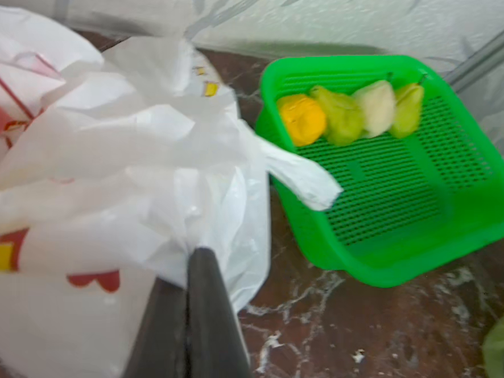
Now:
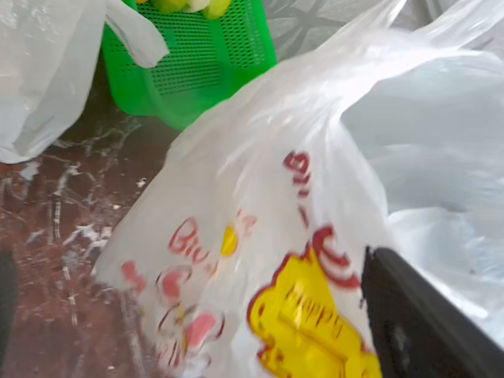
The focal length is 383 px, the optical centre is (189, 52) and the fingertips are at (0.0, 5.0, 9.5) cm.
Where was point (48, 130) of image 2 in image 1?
[239, 289]
